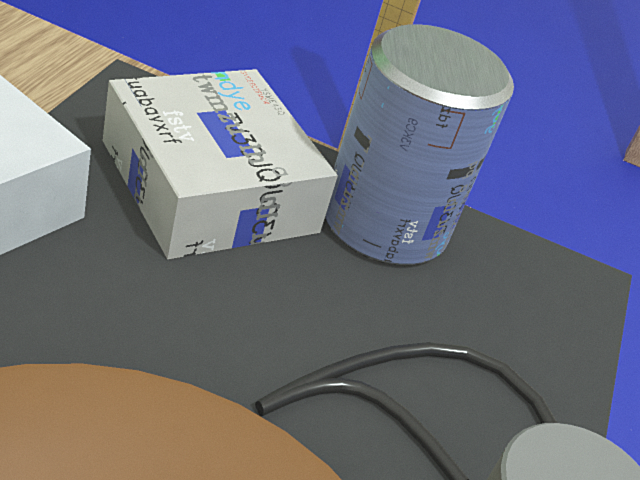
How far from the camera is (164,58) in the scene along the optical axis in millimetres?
2061

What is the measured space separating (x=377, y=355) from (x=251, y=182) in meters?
0.106

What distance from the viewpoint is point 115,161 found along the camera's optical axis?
1.703ft

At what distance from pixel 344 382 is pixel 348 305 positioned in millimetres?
58

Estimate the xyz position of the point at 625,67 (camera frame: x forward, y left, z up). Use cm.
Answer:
(257.8, -83.6, 47.2)

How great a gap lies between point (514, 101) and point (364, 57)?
1.244 ft

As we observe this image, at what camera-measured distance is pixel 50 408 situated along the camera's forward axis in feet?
1.222

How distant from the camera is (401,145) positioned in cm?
46.0

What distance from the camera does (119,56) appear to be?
0.604m

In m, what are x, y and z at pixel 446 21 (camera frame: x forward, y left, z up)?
(2.531, -0.340, 0.587)

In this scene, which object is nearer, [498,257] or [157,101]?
[157,101]

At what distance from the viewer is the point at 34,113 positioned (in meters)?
0.463

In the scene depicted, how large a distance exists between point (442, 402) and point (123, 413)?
15.2 centimetres

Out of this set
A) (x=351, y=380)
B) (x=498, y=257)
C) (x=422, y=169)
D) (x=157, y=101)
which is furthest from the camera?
(x=498, y=257)

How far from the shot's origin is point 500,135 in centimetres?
215.1

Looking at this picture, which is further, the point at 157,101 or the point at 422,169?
the point at 157,101

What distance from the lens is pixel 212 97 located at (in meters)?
0.517

